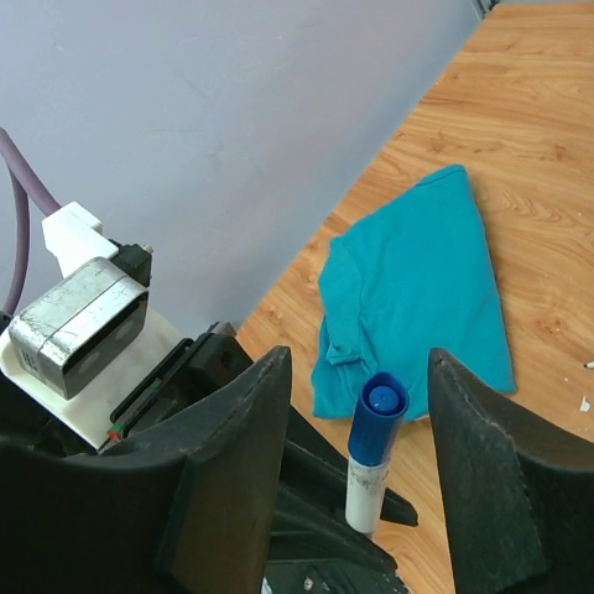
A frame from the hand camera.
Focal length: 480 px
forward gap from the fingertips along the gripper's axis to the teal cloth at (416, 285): 11 inches
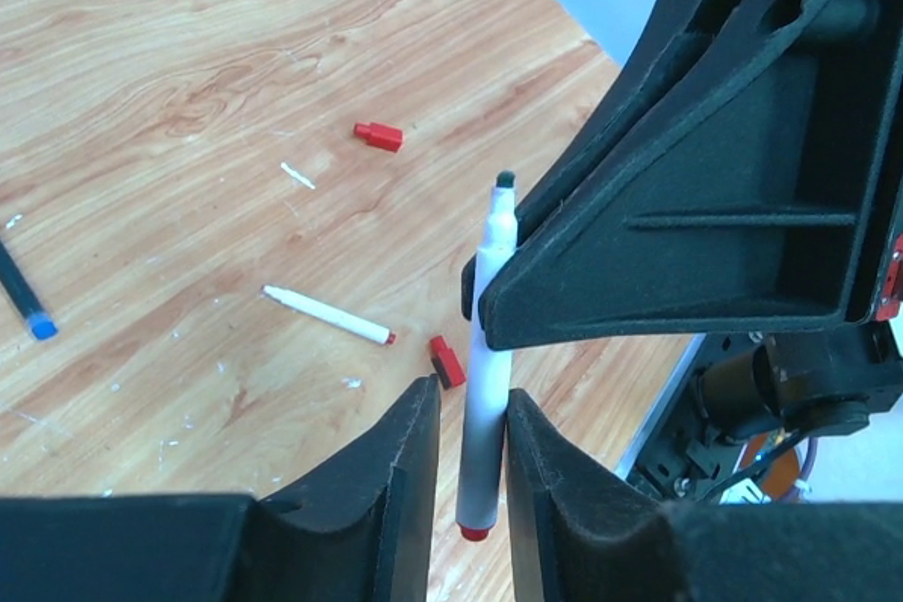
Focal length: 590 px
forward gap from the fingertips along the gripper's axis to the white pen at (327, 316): 6 inches
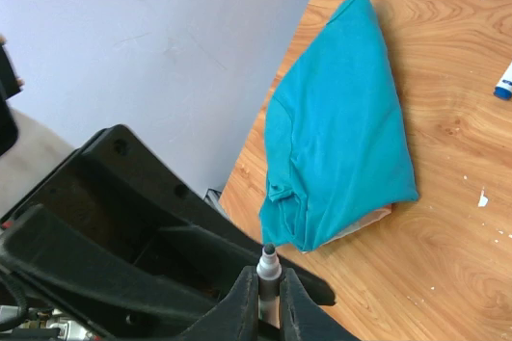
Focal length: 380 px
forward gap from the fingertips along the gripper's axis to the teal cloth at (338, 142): 11 inches
